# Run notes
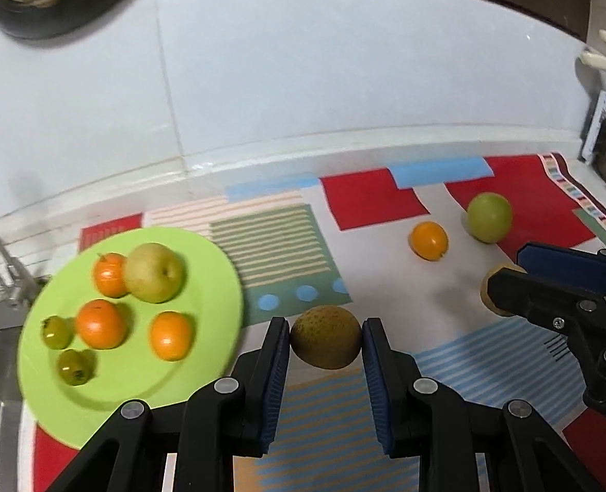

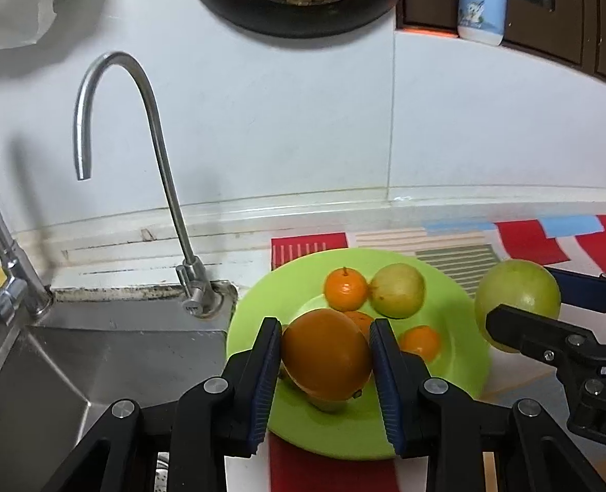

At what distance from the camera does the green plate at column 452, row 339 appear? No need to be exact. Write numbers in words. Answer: Two hundred thirty-nine millimetres
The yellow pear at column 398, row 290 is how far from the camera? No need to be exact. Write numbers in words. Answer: Two hundred fifty-one millimetres
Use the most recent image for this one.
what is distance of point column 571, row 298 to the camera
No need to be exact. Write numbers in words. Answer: One hundred twenty-six millimetres
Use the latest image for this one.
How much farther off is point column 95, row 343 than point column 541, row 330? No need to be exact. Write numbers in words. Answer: One hundred ninety-five millimetres
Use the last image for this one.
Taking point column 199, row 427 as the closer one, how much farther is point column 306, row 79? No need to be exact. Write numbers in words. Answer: Two hundred twenty-nine millimetres
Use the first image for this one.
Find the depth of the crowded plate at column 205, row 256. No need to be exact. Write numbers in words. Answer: Two hundred sixty-eight millimetres
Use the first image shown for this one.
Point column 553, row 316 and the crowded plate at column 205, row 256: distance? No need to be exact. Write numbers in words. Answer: Two hundred fifty-two millimetres
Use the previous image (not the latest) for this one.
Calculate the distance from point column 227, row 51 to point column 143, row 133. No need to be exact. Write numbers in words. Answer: One hundred twenty-four millimetres
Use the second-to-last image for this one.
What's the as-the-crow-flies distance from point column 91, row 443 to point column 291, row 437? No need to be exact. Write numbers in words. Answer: One hundred forty millimetres
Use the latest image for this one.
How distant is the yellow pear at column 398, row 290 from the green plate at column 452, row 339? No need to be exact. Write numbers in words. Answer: Sixty-five millimetres
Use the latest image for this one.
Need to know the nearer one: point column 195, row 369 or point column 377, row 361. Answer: Point column 377, row 361
